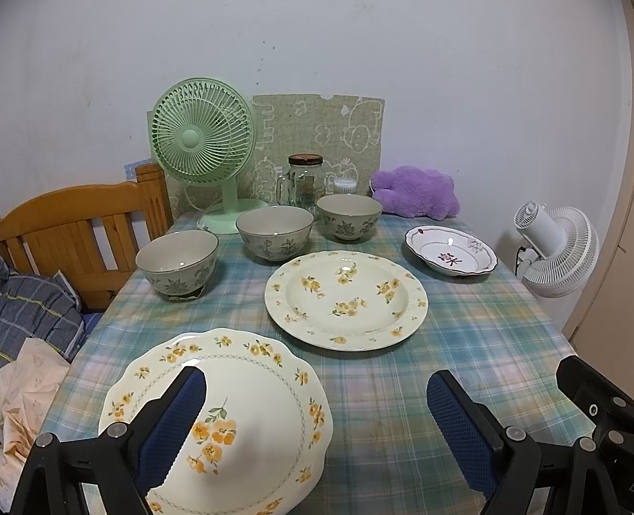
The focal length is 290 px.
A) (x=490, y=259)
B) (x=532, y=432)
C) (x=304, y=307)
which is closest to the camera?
(x=532, y=432)

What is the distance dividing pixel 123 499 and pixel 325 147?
0.734 metres

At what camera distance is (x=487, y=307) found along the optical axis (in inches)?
15.29

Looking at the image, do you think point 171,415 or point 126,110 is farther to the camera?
point 126,110

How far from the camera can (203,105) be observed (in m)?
0.423

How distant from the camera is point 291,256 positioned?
0.469 meters

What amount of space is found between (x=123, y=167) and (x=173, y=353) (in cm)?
65.9

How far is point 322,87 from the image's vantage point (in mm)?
615

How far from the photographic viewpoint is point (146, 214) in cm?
69.9

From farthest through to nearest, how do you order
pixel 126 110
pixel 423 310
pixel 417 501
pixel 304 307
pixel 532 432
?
pixel 126 110
pixel 304 307
pixel 423 310
pixel 532 432
pixel 417 501

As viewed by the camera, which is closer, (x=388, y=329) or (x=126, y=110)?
(x=388, y=329)

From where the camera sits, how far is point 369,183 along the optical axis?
2.425ft

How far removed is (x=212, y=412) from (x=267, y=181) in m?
0.598

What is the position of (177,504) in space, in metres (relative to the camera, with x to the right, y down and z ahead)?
(-0.111, 0.189, 0.147)

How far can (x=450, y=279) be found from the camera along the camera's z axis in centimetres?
45.3

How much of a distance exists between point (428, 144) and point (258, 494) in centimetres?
78.4

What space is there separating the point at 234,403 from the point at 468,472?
0.236 metres

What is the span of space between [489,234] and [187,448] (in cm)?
94.5

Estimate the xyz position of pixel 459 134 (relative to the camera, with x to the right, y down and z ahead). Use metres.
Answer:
(0.379, -0.339, 0.670)

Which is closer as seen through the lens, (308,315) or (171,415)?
(171,415)

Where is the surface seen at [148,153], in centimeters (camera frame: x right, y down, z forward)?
(-44.6, -28.8, 65.5)

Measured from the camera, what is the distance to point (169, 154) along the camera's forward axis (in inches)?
18.71

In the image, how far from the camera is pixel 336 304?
0.384 m
